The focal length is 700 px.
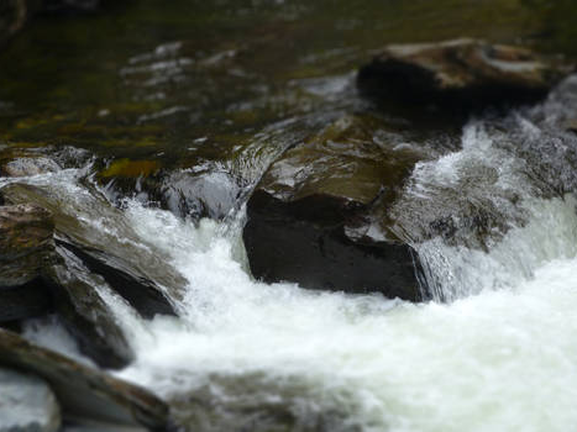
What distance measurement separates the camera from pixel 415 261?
5872mm

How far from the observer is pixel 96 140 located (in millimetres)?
8436

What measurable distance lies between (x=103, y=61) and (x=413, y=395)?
9396 mm

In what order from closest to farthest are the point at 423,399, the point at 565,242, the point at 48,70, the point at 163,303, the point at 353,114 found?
the point at 423,399 < the point at 163,303 < the point at 565,242 < the point at 353,114 < the point at 48,70

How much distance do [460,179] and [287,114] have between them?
3.01 m

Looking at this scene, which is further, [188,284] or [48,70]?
[48,70]

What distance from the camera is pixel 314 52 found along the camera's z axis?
12286 mm

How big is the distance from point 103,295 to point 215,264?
116cm

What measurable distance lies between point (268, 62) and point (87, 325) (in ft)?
24.6

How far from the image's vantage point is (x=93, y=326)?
17.0ft

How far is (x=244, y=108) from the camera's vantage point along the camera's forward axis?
9645 millimetres

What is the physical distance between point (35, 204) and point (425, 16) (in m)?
9.81

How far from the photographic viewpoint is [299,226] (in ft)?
20.2

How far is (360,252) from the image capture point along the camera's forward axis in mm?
5957

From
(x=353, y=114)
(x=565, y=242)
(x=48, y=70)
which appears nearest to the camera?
(x=565, y=242)

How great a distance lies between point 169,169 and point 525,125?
4.57 m

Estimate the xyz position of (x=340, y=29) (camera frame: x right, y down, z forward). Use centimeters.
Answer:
(100, -360, 1355)

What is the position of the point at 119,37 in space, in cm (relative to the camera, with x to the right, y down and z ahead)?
(-335, -353, 1395)

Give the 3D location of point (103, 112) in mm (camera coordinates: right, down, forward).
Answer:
(-2518, -1402, 9586)

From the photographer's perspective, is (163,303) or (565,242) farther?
(565,242)

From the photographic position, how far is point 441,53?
32.0 ft

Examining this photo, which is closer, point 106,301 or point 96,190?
point 106,301

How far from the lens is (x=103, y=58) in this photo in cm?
1245
